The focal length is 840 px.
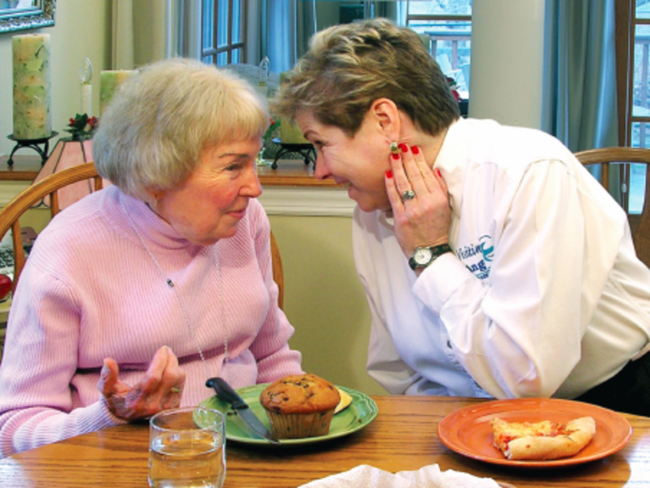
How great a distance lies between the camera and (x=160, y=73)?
139 cm

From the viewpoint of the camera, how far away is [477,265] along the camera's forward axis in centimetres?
137

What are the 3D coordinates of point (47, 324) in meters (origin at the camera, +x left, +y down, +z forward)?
(0.42, 0.12, 1.27)

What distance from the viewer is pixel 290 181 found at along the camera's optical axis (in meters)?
2.09

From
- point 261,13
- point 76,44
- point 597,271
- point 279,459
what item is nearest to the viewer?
point 279,459

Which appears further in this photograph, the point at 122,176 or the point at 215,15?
the point at 215,15

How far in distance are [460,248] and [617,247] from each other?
0.25 m

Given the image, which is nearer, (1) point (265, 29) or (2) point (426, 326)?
(2) point (426, 326)

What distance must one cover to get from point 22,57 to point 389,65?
122 cm

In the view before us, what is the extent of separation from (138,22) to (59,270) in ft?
6.33

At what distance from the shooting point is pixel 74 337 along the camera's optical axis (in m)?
1.31

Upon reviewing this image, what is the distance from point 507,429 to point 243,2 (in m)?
5.12

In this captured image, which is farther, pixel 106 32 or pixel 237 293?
pixel 106 32

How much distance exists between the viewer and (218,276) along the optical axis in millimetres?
1476

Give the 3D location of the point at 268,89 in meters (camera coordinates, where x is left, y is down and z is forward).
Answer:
(0.17, -0.47, 2.54)

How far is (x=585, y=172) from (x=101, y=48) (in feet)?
7.16

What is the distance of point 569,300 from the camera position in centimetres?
120

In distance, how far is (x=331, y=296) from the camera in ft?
7.09

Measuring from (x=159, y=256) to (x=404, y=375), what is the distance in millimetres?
534

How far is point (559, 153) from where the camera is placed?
1.31m

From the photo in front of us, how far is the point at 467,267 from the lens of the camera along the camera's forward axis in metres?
1.37

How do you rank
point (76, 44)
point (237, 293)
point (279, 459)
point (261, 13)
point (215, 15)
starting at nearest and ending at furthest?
point (279, 459)
point (237, 293)
point (76, 44)
point (215, 15)
point (261, 13)

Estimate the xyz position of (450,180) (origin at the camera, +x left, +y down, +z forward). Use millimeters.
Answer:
(-211, -107, 1414)
